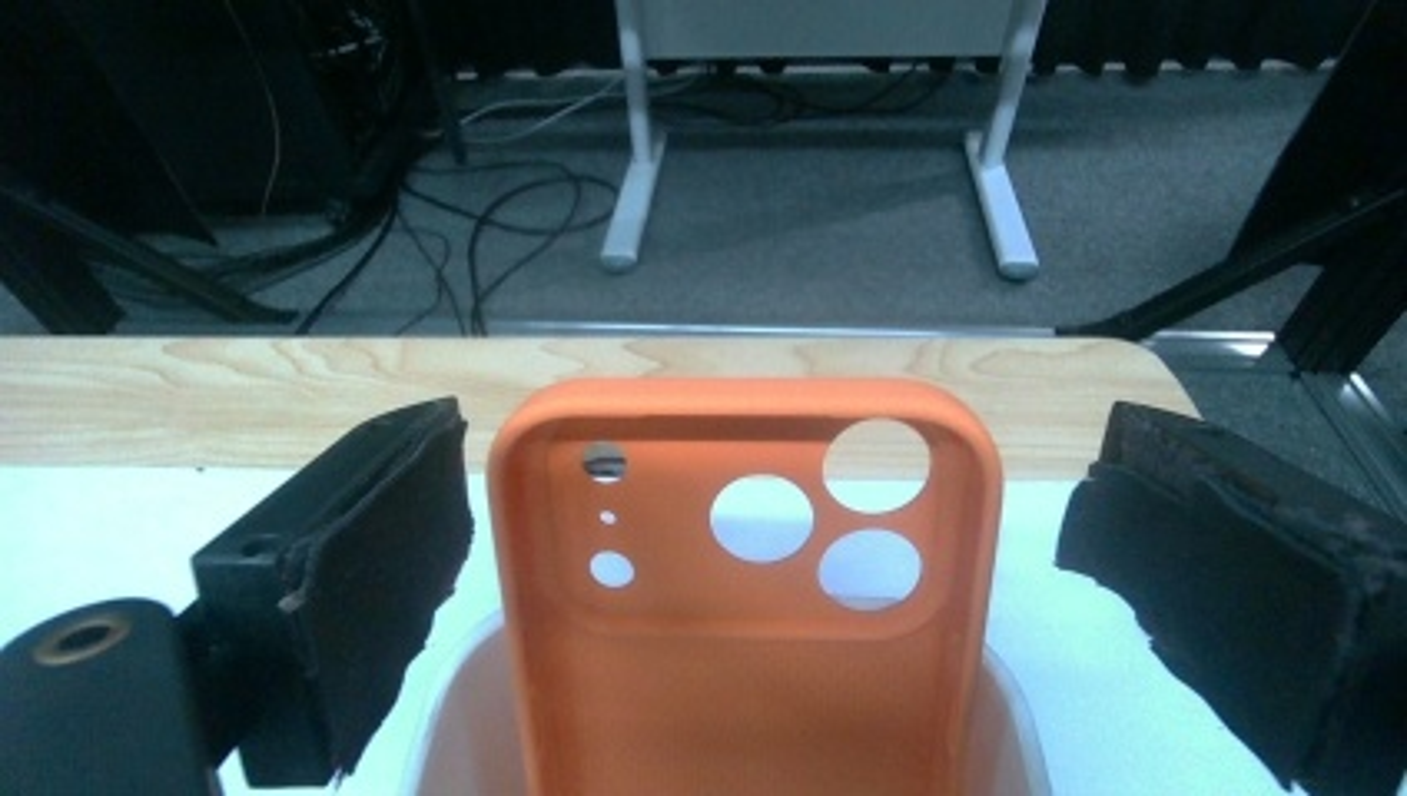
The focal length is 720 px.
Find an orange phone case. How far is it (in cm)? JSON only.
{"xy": [748, 582], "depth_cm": 12.1}
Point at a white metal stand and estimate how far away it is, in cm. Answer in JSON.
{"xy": [1000, 200], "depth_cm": 146.6}
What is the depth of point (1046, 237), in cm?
145.5
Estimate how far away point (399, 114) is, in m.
1.636
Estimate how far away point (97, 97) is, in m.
1.105
